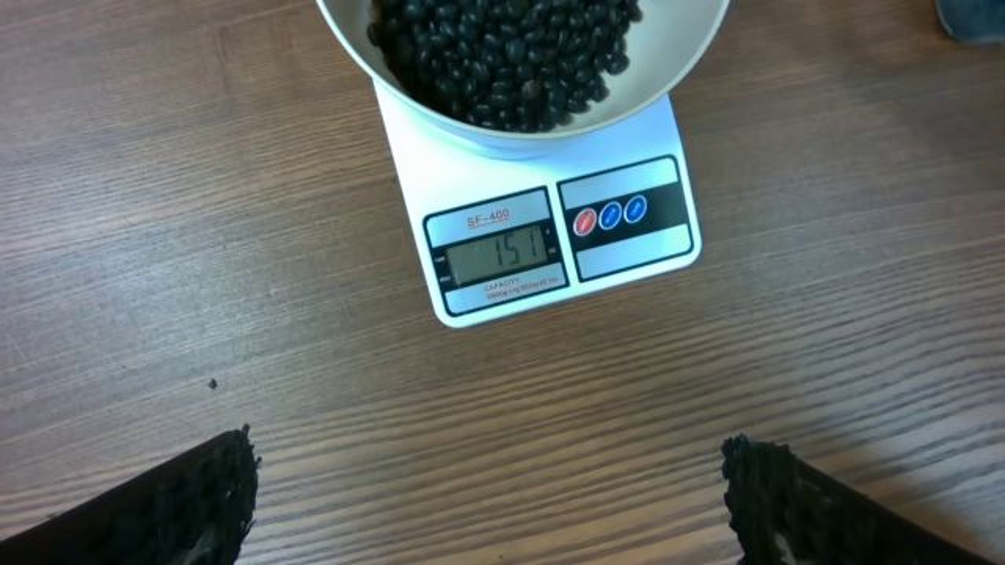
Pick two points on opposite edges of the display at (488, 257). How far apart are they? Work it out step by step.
True size ≈ 5.0 cm
Opposite edges: (451, 267), (542, 243)
Apparent size = √((542 − 451)² + (267 − 243)²) = 94 px
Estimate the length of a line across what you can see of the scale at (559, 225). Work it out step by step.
True size ≈ 15.1 cm
Opposite edges: (406, 209), (679, 139)
Apparent size = √((679 − 406)² + (209 − 139)²) = 282 px
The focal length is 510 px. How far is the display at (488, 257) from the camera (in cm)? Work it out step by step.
Depth = focal length × true size / apparent size = 510 × 5.0 / 94 = 27.1 cm
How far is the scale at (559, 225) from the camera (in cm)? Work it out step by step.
Depth = focal length × true size / apparent size = 510 × 15.1 / 282 = 27.3 cm
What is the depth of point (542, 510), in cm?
28.9
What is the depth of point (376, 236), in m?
0.284
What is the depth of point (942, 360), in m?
0.312
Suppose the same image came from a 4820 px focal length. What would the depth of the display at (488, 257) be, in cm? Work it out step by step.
Depth = focal length × true size / apparent size = 4820 × 5.0 / 94 = 256.4 cm
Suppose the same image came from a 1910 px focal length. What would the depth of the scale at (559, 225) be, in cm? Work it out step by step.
Depth = focal length × true size / apparent size = 1910 × 15.1 / 282 = 102.3 cm
